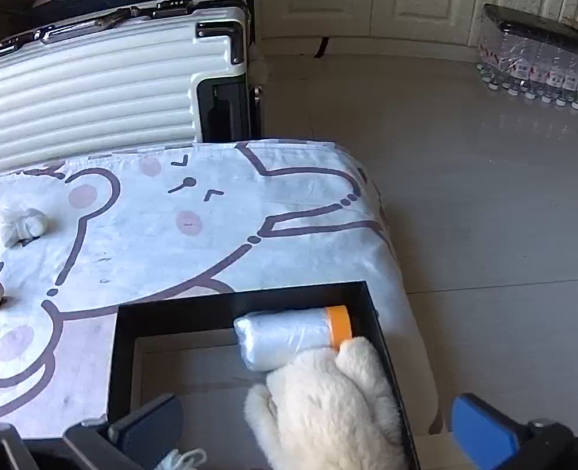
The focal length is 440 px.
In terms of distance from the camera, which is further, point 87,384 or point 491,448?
point 87,384

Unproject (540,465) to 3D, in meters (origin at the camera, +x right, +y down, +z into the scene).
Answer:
(0.045, 0.040, 0.061)

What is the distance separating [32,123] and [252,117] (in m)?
0.332

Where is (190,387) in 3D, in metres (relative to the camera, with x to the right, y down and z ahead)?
(-0.084, 0.124, 0.339)

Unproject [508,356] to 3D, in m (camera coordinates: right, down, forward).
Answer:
(0.312, 0.166, 0.546)

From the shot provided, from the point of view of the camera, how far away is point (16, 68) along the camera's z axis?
0.488 meters

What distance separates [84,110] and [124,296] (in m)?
0.303

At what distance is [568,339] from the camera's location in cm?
56.0

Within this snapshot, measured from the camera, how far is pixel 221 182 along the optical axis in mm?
546

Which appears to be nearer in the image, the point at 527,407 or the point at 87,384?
the point at 87,384

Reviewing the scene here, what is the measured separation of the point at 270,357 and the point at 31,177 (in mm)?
494

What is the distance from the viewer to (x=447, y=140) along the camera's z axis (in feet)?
3.187

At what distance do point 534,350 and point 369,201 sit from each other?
33.2cm

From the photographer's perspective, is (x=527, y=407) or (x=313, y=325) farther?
(x=527, y=407)

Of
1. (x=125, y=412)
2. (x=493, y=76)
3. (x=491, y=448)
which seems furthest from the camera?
(x=493, y=76)

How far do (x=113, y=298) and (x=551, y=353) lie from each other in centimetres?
59.4

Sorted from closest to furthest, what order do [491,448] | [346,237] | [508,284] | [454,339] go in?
1. [491,448]
2. [346,237]
3. [454,339]
4. [508,284]

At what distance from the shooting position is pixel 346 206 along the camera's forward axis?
507 millimetres

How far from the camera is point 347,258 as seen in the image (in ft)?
1.462

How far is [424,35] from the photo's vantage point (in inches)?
51.31

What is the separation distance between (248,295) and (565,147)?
105.2 cm

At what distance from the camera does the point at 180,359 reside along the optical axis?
1.175ft

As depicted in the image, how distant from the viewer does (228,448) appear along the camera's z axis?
0.298 meters
